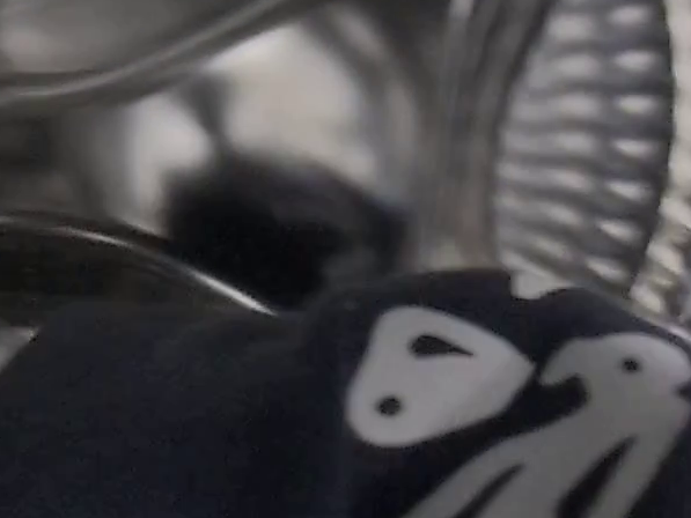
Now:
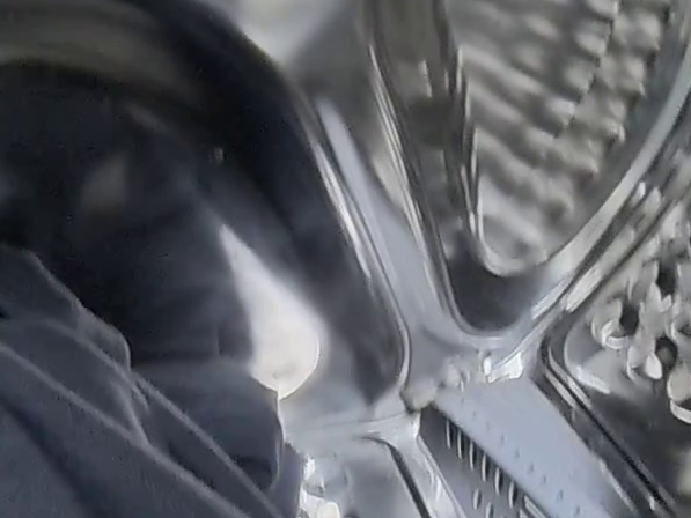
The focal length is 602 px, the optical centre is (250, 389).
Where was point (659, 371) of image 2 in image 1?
out of view
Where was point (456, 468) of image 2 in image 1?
out of view
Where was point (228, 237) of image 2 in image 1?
hidden
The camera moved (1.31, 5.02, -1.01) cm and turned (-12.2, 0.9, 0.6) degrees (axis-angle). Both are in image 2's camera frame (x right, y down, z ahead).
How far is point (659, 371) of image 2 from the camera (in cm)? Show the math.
Same point in image 1: out of view, so can't triangulate
Depth by eye ≈ 23.8 cm
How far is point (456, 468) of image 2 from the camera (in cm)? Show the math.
Same point in image 1: out of view, so can't triangulate
Depth by eye ≈ 25.7 cm
